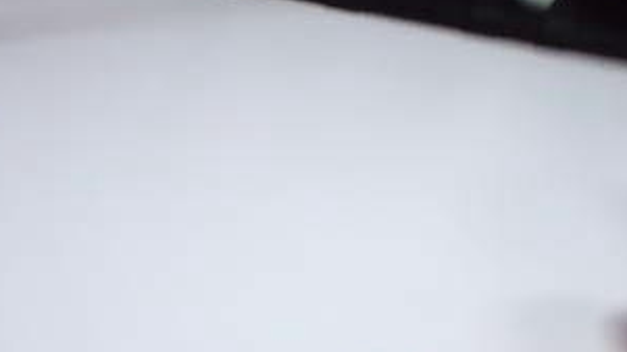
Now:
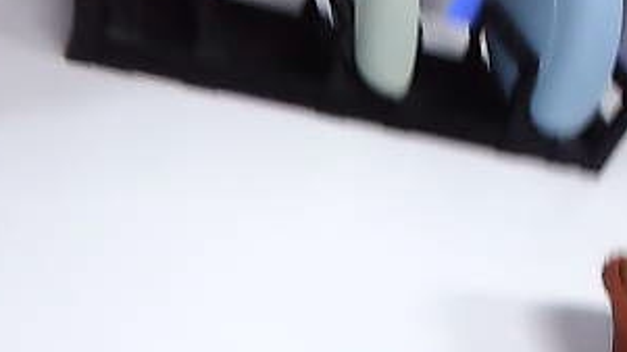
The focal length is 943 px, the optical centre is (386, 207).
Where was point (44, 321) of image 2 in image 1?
[208, 200]
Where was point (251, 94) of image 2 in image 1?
[391, 16]
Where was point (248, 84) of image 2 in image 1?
[388, 4]
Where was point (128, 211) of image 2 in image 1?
[281, 109]
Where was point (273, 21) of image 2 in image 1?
out of view
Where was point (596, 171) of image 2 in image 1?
out of view
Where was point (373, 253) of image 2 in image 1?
[544, 153]
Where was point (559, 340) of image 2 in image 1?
out of view
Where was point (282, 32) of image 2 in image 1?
out of view
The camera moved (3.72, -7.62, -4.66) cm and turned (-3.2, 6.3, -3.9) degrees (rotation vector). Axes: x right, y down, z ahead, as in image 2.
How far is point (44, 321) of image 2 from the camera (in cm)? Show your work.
Match in image 1: (208, 200)
Lens distortion: small
With the camera's turn undone = (208, 200) rotated by (3.2, -6.3, 3.9) degrees = (100, 130)
Disparity in y = 130 - 321 = -191 px
Pixels from centre = 130 - 207 = -77 px
Depth = (focal length · move down - pixels from centre · move ahead) / disparity = (943 · (-7.62) - (-77) · (-4.66)) / (-191) = (-7185.66 - 358.82) / (-191) = -7544.48 / (-191) = 39.5 cm
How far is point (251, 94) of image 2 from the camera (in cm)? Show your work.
Match in image 1: (391, 16)
Lens distortion: small
With the camera's turn undone = (391, 16) rotated by (3.2, -6.3, 3.9) degrees = (301, -43)
Disparity in y = -43 - 94 = -137 px
Pixels from centre = -43 - 207 = -250 px
Depth = (focal length · move down - pixels from centre · move ahead) / disparity = (943 · (-7.62) - (-250) · (-4.66)) / (-137) = (-7185.66 - 1165) / (-137) = -8350.66 / (-137) = 61.0 cm
